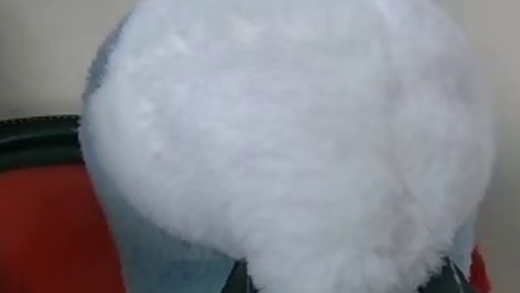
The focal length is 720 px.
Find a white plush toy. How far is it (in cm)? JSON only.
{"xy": [286, 108], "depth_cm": 7.7}
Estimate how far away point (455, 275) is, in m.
0.073
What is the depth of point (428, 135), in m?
0.079
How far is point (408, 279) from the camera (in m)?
0.071
